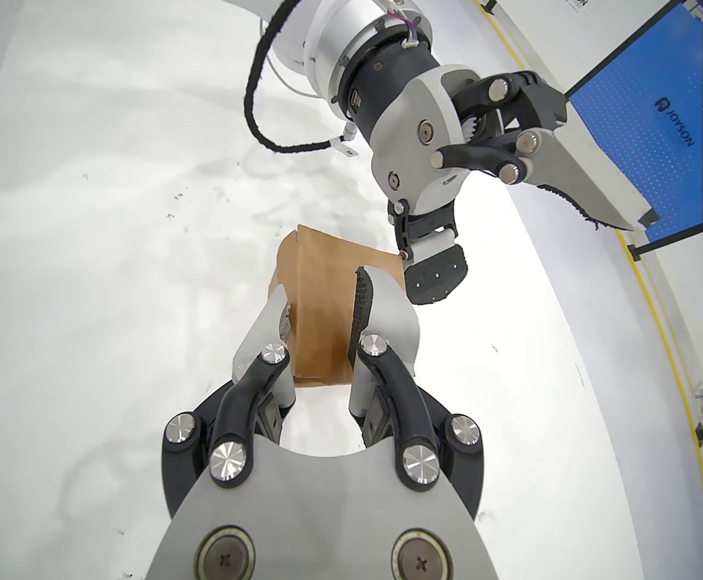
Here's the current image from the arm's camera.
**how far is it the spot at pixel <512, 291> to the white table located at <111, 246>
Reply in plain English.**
The distance of the spot at pixel <512, 291> from the white table located at <111, 246> is about 41.5 centimetres.

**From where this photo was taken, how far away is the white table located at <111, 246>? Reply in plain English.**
The camera sees the white table located at <111, 246> at a depth of 20.6 centimetres.

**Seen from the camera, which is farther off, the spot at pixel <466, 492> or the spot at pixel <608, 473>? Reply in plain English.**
Of the spot at pixel <466, 492> and the spot at pixel <608, 473>, the more remote from the camera is the spot at pixel <608, 473>.

